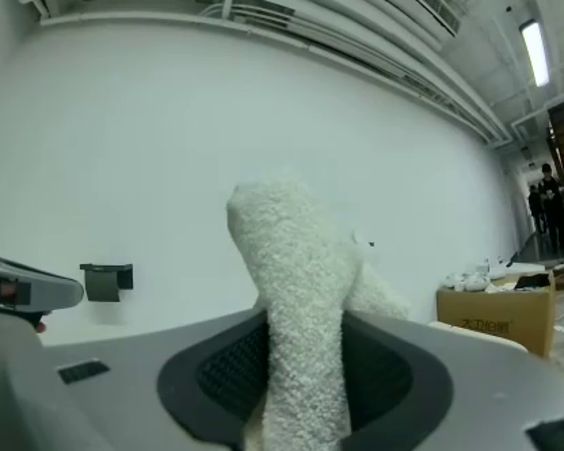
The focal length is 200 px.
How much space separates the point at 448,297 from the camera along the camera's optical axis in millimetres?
1228

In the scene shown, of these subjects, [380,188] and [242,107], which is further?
[380,188]

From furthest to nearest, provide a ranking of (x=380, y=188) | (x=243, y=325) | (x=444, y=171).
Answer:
(x=444, y=171), (x=380, y=188), (x=243, y=325)

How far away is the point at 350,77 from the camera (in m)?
1.395

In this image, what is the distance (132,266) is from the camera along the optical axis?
75.2 centimetres

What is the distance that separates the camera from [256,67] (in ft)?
3.618

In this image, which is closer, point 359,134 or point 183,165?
point 183,165

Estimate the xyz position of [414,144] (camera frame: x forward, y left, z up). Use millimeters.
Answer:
(1535, -1199, 732)

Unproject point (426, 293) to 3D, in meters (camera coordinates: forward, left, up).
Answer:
(1.296, -1.074, -0.540)

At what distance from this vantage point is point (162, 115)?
880 millimetres

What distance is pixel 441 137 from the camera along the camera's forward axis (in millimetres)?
1785

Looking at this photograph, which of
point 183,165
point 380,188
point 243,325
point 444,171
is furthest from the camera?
point 444,171

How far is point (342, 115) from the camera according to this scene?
4.182ft

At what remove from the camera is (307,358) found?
8.1 centimetres

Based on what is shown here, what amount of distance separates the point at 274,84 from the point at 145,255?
1191mm

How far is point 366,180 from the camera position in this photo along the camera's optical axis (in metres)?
1.249

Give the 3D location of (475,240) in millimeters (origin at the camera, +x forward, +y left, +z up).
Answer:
(1708, -2141, -220)

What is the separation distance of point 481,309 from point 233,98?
2.094 meters

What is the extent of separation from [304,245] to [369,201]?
4.158 feet

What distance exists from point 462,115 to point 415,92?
1198 millimetres

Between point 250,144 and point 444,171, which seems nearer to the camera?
point 250,144

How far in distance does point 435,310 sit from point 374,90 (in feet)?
6.485

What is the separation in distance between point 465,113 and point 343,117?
2.317 metres
